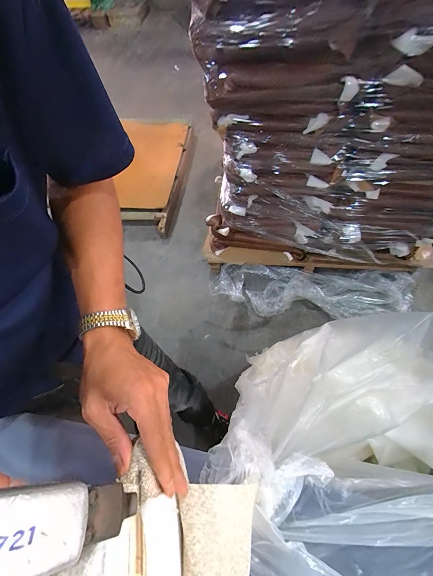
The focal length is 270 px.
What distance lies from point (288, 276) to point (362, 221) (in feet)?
1.374

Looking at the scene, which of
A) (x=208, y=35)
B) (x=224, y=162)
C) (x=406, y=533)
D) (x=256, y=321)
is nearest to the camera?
(x=406, y=533)

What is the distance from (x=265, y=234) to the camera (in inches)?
49.11

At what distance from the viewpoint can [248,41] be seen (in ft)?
2.636

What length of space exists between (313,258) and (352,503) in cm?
101.6

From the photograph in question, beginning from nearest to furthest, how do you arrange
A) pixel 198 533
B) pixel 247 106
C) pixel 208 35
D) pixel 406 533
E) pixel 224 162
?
pixel 198 533, pixel 406 533, pixel 208 35, pixel 247 106, pixel 224 162

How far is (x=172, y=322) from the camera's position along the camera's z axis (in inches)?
52.46

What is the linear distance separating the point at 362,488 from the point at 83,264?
45.9 cm

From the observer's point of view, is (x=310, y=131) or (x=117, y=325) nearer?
(x=117, y=325)

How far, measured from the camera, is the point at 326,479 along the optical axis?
353 millimetres

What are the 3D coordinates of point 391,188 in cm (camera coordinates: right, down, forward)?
(61.0, -34.6, 94.7)

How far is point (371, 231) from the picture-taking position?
107.6 centimetres

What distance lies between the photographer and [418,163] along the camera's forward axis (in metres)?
0.871

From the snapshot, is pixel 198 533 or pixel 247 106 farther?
pixel 247 106

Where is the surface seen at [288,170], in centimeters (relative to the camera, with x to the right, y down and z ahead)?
(26.5, -43.7, 100.8)

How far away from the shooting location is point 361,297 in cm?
126.6

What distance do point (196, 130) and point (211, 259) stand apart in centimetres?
161.4

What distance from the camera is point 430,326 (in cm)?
63.0

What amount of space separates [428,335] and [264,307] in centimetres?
71.1

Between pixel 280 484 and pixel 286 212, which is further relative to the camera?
pixel 286 212

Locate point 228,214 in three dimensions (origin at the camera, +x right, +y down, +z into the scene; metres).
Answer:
(0.053, -0.334, 1.229)

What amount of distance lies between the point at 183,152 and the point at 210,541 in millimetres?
2000

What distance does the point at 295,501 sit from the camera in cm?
35.1
